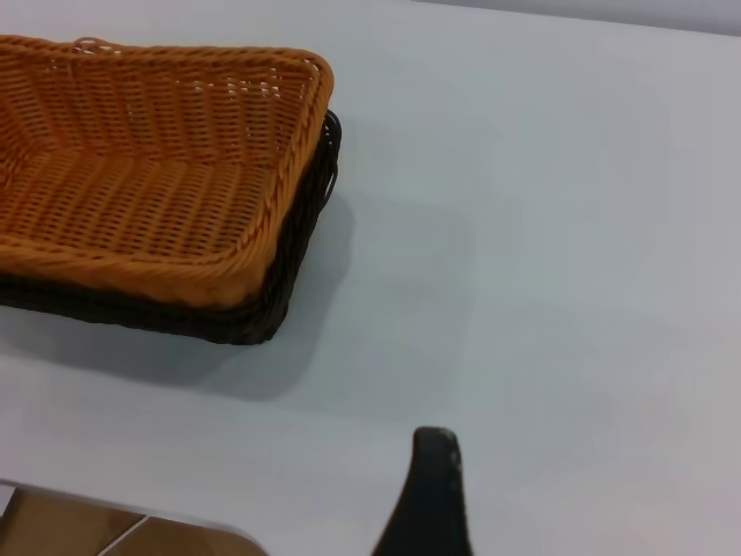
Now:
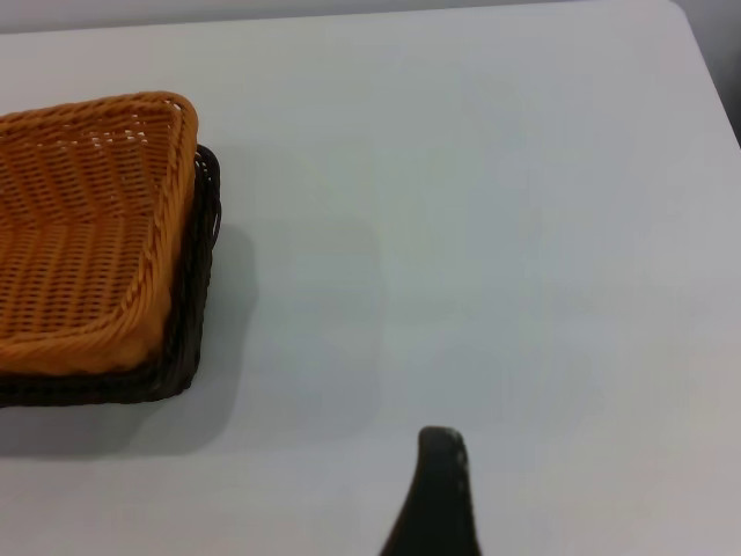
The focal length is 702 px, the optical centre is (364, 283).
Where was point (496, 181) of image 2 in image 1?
[611, 202]
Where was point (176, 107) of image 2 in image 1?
[315, 67]
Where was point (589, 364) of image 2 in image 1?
[674, 404]
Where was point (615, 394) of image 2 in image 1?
[694, 440]
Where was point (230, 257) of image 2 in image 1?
[332, 225]
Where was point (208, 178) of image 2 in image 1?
[329, 142]
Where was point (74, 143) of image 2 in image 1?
[210, 85]
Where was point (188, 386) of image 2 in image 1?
[269, 338]
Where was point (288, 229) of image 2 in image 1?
[393, 209]
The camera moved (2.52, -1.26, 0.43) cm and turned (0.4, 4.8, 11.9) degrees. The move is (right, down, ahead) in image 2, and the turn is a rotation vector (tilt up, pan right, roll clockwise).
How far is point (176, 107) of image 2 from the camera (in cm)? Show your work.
Match in image 1: (315, 67)
Lens distortion: small
With the camera's turn undone = (315, 67) rotated by (-0.4, -4.8, -11.9) degrees = (212, 91)
Shift in x = 212 - 176 = 36 px
Pixels from centre = 212 - 364 = -152 px
Depth = (focal length * move right - pixels from centre * move ahead) / shift = (702 * 2.52 - (-152) * 0.43) / 36 = (1769.04 - (-65.36)) / 36 = 1834.4 / 36 = 51.0 cm
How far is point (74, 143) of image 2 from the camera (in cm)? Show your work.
Match in image 1: (210, 85)
Lens distortion: small
With the camera's turn undone = (210, 85) rotated by (-0.4, -4.8, -11.9) degrees = (109, 128)
Shift in x = 109 - 74 = 35 px
Pixels from centre = 109 - 364 = -255 px
Depth = (focal length * move right - pixels from centre * move ahead) / shift = (702 * 2.52 - (-255) * 0.43) / 35 = (1769.04 - (-109.65)) / 35 = 1878.69 / 35 = 53.7 cm
